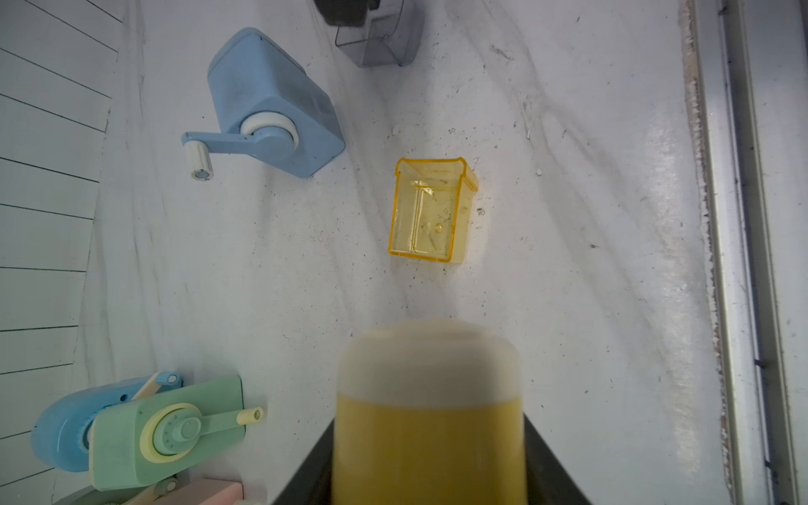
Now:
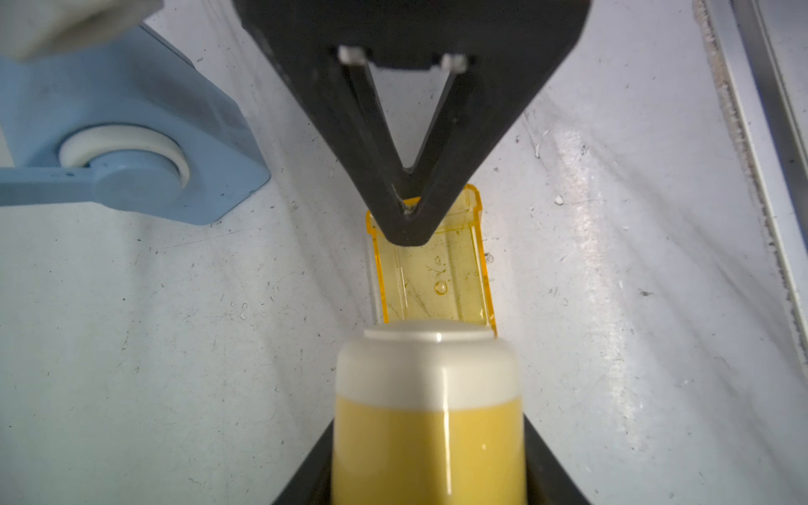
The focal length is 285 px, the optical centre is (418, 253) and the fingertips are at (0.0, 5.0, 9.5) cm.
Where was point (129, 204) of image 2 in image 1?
[268, 158]
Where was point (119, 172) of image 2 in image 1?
[266, 138]
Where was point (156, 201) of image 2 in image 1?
[280, 158]
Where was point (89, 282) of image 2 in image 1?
[237, 210]
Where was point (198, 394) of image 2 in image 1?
[291, 285]
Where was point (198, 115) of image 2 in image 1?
[306, 106]
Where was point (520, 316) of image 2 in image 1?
[497, 254]
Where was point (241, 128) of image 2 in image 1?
[330, 113]
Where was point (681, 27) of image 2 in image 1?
[665, 31]
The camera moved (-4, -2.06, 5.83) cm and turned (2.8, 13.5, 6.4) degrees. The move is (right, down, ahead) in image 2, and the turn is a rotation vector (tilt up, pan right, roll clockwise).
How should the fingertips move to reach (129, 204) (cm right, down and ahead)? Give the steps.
Match in image 1: (268, 158)
Lens distortion: small
Without the rotation = (268, 158) rotated by (-2.8, -13.5, -6.4) degrees = (160, 182)
Disparity in x = 160 - 129 = 31 px
Pixels from centre = 160 - 418 = -258 px
Depth = (focal length * move right - pixels from centre * move ahead) / disparity = (285 * (-4) - (-258) * 5.83) / 31 = (-1140 - (-1504.14)) / 31 = 364.14 / 31 = 11.7 cm
Right of the camera = (x - centre x) * depth / focal length = (129 - 418) * 11.7 / 285 = -11.9 cm
Down from the camera = (y - centre y) * depth / focal length = (204 - 253) * 11.7 / 285 = -2.0 cm
From the fingertips = (right, down, depth) - fingertips = (-11.9, -2.0, 11.7) - (0.0, 5.0, 9.5) = (-11.9, -7.0, 2.2) cm
Would the fingertips close on that exact spot? no
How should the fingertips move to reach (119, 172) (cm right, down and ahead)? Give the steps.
Match in image 1: (266, 138)
Lens distortion: small, but non-square pixels can throw off triangulation
Estimated depth ~ 10.0 cm
Right of the camera = (x - centre x) * depth / focal length = (119 - 418) * 10.0 / 285 = -10.5 cm
Down from the camera = (y - centre y) * depth / focal length = (172 - 253) * 10.0 / 285 = -2.8 cm
From the fingertips = (right, down, depth) - fingertips = (-10.5, -2.8, 10.0) - (0.0, 5.0, 9.5) = (-10.5, -7.8, 0.5) cm
Would the fingertips close on that exact spot? no
